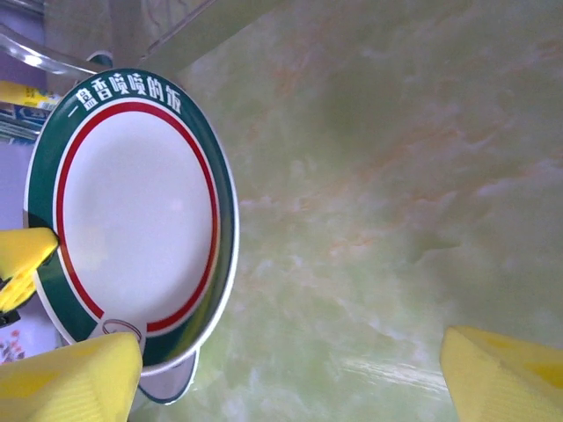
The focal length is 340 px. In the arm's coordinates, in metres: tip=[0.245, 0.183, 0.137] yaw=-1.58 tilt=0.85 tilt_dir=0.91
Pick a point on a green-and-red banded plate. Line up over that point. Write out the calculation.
Green-and-red banded plate: at (133, 212)
Going straight down, the gripper lands at: (444, 282)
Error right in the image ≈ -0.156 m
Error up in the image ≈ 0.045 m
Image right, in the arm's axes = (cos(yaw), sin(yaw)) = (cos(-1.58), sin(-1.58)) = (-0.009, -1.000)
Image up, in the arm's axes = (-sin(yaw), cos(yaw)) = (1.000, -0.009)
Move = error right × image right + error up × image up = -0.156 × (-0.009, -1.000) + 0.045 × (1.000, -0.009) = (0.046, 0.156) m
Goal = tip + move = (0.245, 0.183) + (0.046, 0.156) = (0.291, 0.339) m
Length of the move = √(0.046² + 0.156²) = 0.163 m
Lined up before moving (within 0.02 m)? 0.163 ≥ 0.02, so no
